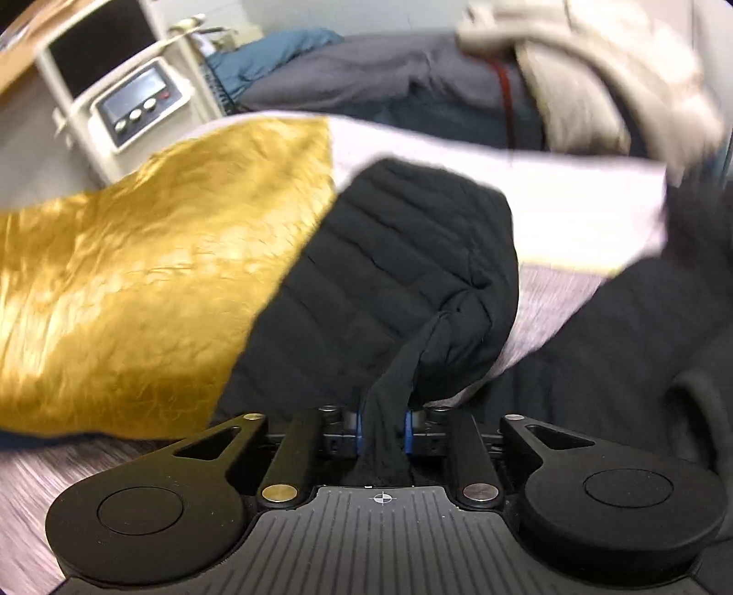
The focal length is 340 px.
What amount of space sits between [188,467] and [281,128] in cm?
24.6

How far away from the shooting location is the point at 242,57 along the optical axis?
1074 millimetres

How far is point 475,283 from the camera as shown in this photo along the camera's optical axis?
167 mm

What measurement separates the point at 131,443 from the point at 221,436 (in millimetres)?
208

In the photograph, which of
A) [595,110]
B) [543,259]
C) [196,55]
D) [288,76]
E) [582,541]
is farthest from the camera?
[288,76]

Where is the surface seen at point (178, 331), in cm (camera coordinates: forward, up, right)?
(16.6, -1.3, -11.1)

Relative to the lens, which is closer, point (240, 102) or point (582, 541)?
point (582, 541)

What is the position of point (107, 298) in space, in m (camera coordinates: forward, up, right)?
(0.164, 0.006, -0.170)

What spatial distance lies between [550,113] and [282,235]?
0.56 metres

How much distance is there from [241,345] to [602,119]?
0.60 m

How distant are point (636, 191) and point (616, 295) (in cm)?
19.9

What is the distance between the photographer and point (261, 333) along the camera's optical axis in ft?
0.54

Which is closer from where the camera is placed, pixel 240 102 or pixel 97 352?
pixel 97 352

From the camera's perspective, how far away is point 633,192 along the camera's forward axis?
0.927ft

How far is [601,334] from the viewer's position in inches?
6.88

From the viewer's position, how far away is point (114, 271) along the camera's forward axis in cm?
17.3

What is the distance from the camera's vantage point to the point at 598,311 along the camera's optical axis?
185mm

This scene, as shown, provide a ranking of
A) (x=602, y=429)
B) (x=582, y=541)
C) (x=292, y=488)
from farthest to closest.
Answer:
(x=602, y=429) > (x=292, y=488) > (x=582, y=541)

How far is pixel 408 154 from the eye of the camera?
381 mm

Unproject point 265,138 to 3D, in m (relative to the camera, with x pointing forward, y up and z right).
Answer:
(0.225, 0.128, -0.086)

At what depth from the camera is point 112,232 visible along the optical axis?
18.9cm

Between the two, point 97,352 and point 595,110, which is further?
point 595,110

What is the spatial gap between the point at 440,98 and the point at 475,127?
0.333ft
